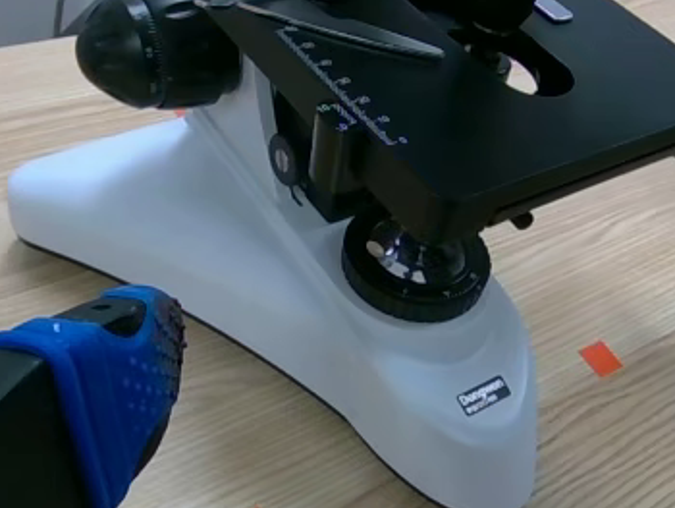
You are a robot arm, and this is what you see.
The point at x=593, y=151 appears at a camera distance of 227 mm.
From the viewpoint of this photo, the point at x=371, y=306 is 318 mm away.
The direct distance between the point at x=74, y=294 and the point at x=348, y=435 works out to 158 mm.
The actual distance between the point at x=350, y=207 and the point at x=99, y=172 is close to 150 mm.
distance from the point at x=107, y=255 to the point at x=593, y=151 is roughly 246 mm
Between the point at x=107, y=255 and the point at x=350, y=207, the nearer to the camera turns out to be the point at x=350, y=207.
The camera's distance to the point at x=348, y=435 comes out to 354 mm.
